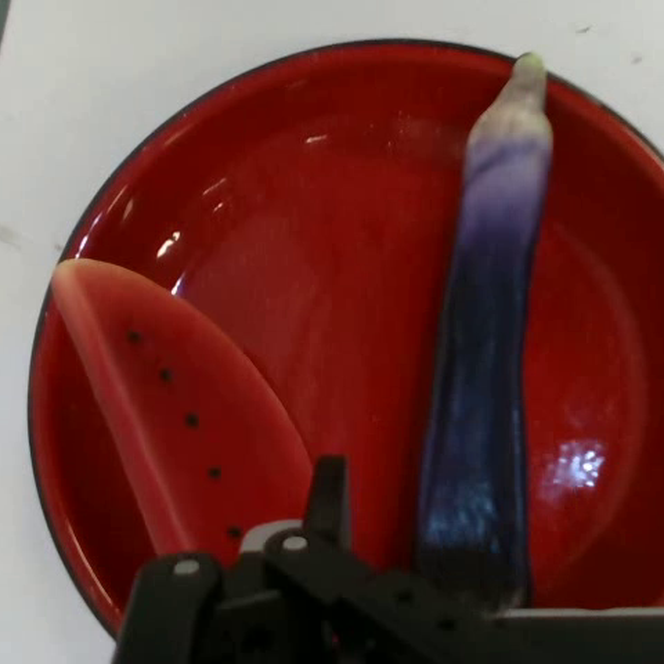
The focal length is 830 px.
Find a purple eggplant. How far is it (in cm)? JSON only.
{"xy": [487, 360], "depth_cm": 27.3}
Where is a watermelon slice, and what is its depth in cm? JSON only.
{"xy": [177, 396], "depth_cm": 25.9}
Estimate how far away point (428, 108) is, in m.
0.322
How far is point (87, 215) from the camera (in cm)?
30.9
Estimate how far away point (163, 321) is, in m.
0.275
